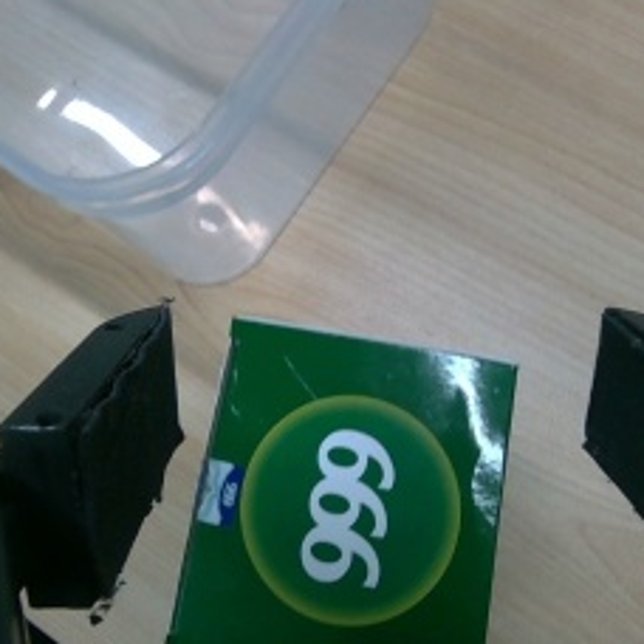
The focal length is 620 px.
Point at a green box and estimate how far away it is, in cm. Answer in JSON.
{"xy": [340, 552], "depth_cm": 14.5}
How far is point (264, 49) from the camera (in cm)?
15.6
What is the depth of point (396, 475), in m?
0.148
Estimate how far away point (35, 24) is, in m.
0.279
